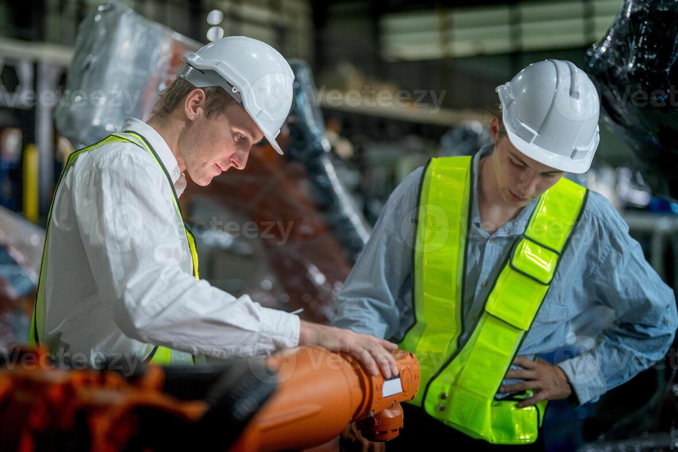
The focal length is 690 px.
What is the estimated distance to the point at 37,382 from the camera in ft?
3.52

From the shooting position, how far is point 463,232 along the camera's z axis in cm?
199

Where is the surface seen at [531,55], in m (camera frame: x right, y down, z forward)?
(5.23, -4.61, 19.19)

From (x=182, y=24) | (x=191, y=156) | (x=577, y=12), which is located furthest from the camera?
(x=577, y=12)

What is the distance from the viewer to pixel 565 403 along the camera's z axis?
9.99 feet

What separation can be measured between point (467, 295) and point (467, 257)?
11 cm

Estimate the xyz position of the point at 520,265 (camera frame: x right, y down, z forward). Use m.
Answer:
(0.49, 0.11, 1.91)

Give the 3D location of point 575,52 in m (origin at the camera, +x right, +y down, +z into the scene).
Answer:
(6.16, -4.52, 18.49)

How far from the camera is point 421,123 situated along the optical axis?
13038mm

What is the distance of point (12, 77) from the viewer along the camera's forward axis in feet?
19.0

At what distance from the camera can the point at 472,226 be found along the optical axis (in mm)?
1980

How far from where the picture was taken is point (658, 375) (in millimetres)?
4146

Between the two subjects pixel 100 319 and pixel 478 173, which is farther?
pixel 478 173

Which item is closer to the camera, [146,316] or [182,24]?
[146,316]

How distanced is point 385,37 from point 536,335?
18.6m

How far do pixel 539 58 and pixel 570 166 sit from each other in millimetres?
17713

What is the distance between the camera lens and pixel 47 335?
1597mm

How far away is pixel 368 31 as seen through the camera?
769 inches

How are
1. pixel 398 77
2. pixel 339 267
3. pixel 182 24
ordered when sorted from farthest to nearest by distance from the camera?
pixel 398 77 > pixel 182 24 > pixel 339 267

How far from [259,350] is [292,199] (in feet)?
8.43

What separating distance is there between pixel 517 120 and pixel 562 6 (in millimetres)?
18747

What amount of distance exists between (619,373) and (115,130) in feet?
7.50
